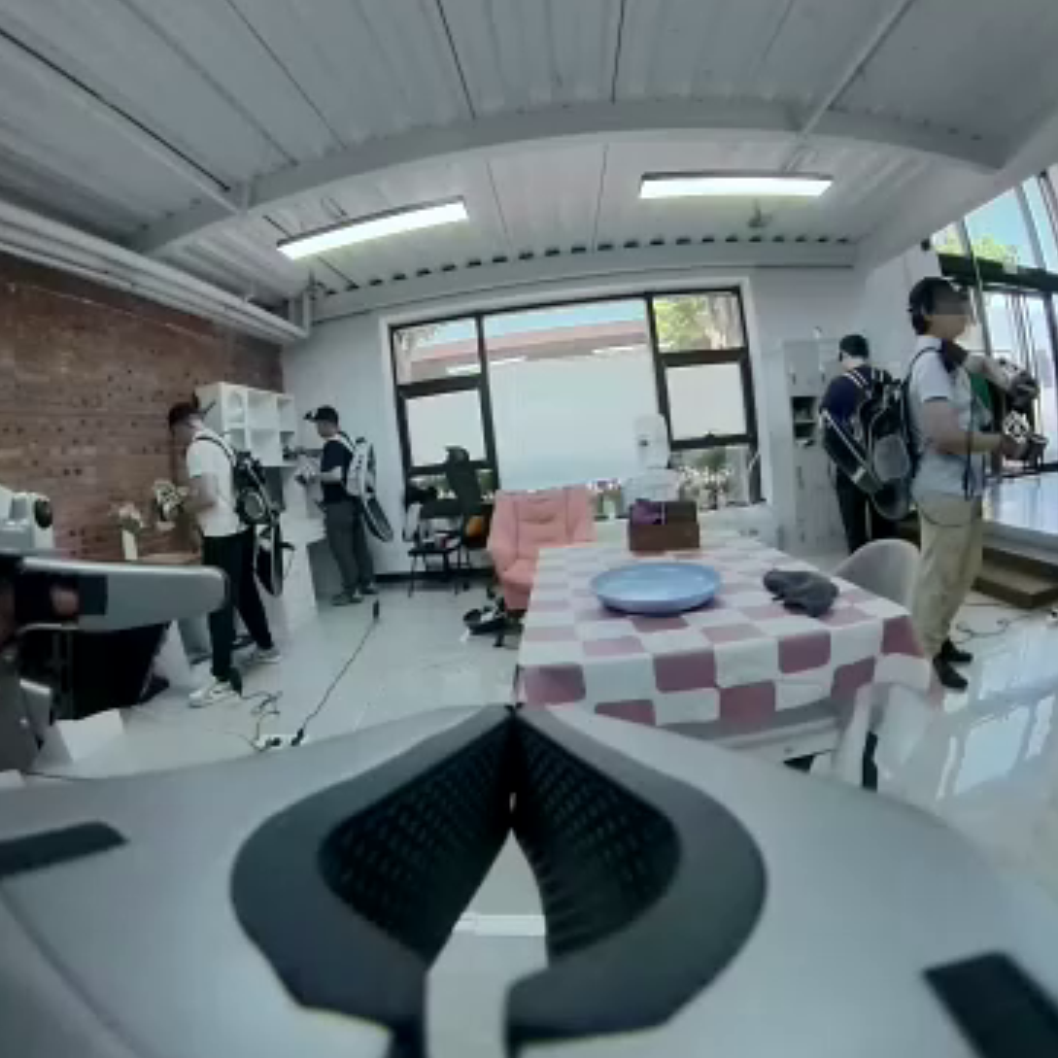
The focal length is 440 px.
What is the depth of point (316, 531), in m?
3.60
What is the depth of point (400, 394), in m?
4.42
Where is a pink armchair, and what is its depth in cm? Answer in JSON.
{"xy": [531, 520], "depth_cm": 295.8}
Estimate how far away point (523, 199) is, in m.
2.81
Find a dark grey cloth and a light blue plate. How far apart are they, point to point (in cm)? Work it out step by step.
Dark grey cloth: at (802, 593), depth ≈ 62.9 cm
Light blue plate: at (660, 587), depth ≈ 84.7 cm
Gap in the image plane ≈ 17.8 cm
Depth gap = 84.7 - 62.9 = 21.8 cm
Straight-line distance = √(gap in the image plane² + depth gap²) = √(17.8² + 21.8²) = 28.1 cm
